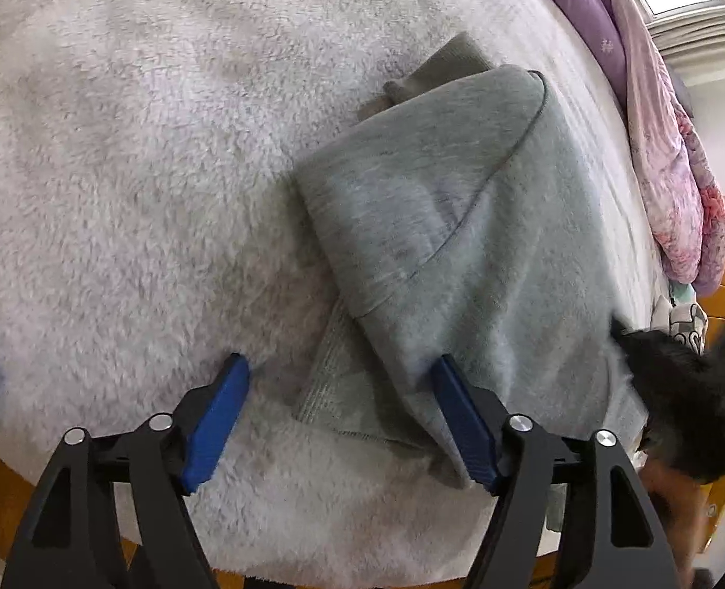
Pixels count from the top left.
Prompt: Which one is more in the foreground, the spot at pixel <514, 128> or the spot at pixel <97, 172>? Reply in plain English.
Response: Of the spot at pixel <514, 128> and the spot at pixel <97, 172>, the shallower in depth is the spot at pixel <97, 172>.

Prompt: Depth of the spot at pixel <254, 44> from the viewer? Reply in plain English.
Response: Looking through the camera, the spot at pixel <254, 44> is about 10.7 centimeters away.

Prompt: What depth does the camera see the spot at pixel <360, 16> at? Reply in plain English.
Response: The distance from the camera to the spot at pixel <360, 16> is 12.9 centimeters.

